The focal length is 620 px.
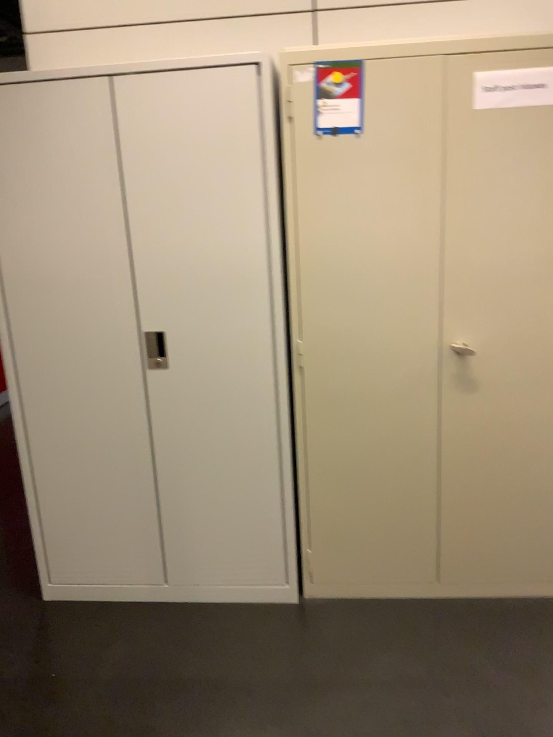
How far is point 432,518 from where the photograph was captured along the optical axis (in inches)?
87.4

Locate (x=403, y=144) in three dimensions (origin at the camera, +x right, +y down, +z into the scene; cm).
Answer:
(40, -67, 191)

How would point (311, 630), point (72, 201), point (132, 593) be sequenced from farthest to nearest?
point (132, 593) > point (311, 630) > point (72, 201)

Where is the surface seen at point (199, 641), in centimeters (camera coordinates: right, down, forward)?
(-26, 97, 212)

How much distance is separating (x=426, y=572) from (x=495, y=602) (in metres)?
0.26

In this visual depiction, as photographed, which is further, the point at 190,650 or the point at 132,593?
the point at 132,593

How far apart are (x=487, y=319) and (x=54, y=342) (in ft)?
4.83

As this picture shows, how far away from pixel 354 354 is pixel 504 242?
0.60 m

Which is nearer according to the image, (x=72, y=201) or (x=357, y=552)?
(x=72, y=201)

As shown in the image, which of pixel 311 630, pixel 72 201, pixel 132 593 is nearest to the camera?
pixel 72 201

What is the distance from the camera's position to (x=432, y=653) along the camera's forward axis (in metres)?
2.01

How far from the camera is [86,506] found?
7.50 ft

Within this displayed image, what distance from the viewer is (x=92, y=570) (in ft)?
7.68

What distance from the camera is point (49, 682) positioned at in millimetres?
1967

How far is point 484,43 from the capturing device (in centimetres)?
185

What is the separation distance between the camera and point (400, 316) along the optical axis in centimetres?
204

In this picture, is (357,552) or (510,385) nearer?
(510,385)

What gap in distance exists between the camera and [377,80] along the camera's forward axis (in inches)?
74.0

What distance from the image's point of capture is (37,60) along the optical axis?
7.89 ft

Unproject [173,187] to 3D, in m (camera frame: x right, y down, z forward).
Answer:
(-0.33, -0.55, 1.97)

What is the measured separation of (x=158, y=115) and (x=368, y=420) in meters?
1.21

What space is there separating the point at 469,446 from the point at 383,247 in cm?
76

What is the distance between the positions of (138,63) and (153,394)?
4.10ft
